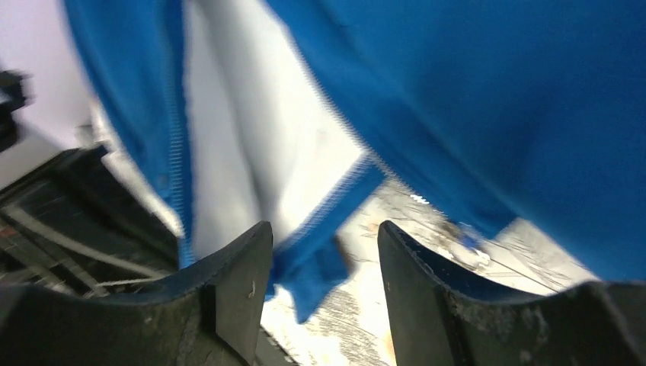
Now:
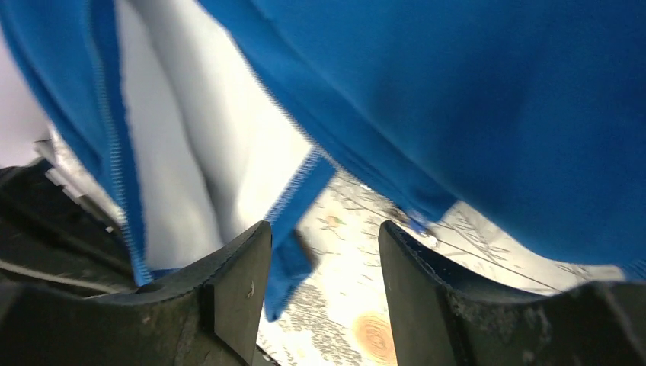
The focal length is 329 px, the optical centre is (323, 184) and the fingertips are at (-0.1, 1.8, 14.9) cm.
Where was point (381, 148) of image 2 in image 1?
[439, 160]
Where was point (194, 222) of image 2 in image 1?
[239, 217]
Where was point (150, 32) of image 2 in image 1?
[211, 28]
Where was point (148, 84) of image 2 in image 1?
[207, 77]
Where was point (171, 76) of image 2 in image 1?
[226, 71]
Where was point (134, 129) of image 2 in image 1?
[195, 120]
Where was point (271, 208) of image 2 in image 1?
[314, 211]
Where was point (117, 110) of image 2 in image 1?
[179, 101]
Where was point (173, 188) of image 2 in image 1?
[221, 181]
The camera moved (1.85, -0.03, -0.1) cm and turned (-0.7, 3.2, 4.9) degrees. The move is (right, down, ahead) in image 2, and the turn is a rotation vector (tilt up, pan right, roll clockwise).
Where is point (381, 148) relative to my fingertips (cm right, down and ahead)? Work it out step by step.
Match in image 1: (439, 160)
Lens distortion: small
With the camera's turn undone = (439, 160) rotated by (0.7, -3.2, -4.9) degrees = (416, 148)
Disparity in x = 416 − 381 = 35 px
Pixels from centre = 416 − 323 = 93 px
Depth = (focal length × move right − pixels from centre × move ahead) / disparity = (329 × 1.85 − 93 × (-0.1)) / 35 = (608.65 − (-9.3)) / 35 = 617.95 / 35 = 17.7 cm
Right of the camera = (x − centre x) × depth / focal length = (381 − 323) × 17.7 / 329 = 3.1 cm
Down from the camera = (y − centre y) × depth / focal length = (148 − 184) × 17.7 / 329 = -1.9 cm
From the fingertips = (right, down, depth) − fingertips = (3.1, -1.9, 17.7) − (-0.1, 1.8, 14.9) = (3.2, -3.7, 2.8) cm
Between the fingers? no
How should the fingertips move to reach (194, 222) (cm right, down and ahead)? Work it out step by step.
Match in image 1: (239, 217)
Lens distortion: small
With the camera's turn undone = (239, 217) rotated by (0.7, -3.2, -4.9) degrees = (222, 221)
Disparity in x = 222 − 194 = 28 px
Pixels from centre = 222 − 323 = -101 px
Depth = (focal length × move right − pixels from centre × move ahead) / disparity = (329 × 1.85 − (-101) × (-0.1)) / 28 = (608.65 − 10.1) / 28 = 598.55 / 28 = 21.4 cm
Right of the camera = (x − centre x) × depth / focal length = (194 − 323) × 21.4 / 329 = -8.4 cm
Down from the camera = (y − centre y) × depth / focal length = (222 − 184) × 21.4 / 329 = 2.5 cm
From the fingertips = (right, down, depth) − fingertips = (-8.4, 2.5, 21.4) − (-0.1, 1.8, 14.9) = (-8.3, 0.7, 6.5) cm
Between the fingers? no
